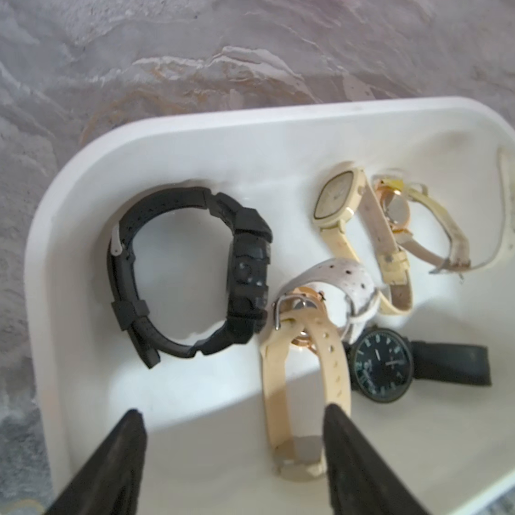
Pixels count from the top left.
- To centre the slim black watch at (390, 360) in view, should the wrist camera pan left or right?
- right
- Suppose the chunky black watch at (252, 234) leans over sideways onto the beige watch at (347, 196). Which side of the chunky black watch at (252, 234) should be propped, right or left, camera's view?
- right
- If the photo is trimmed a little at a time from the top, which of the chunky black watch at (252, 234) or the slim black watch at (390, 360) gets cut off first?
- the chunky black watch
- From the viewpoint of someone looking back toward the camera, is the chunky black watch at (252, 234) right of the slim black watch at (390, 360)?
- yes
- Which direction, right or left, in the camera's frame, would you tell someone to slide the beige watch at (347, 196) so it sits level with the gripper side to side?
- left
